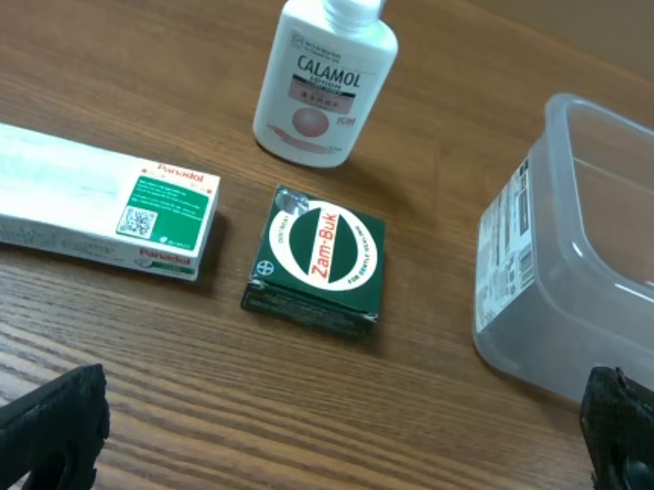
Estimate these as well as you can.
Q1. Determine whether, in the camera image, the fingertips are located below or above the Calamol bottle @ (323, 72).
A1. In the camera image, the fingertips are below the Calamol bottle @ (323, 72).

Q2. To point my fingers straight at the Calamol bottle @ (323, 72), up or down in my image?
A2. Shift up.

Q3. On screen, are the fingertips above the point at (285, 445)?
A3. Yes.

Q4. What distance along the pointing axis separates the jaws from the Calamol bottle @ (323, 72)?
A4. 190 mm or so.

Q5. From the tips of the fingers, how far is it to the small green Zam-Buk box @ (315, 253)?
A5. Distance is 144 mm.

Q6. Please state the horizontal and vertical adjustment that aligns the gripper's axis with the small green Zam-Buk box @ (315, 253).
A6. You'd move 15 mm to the left and 48 mm down.

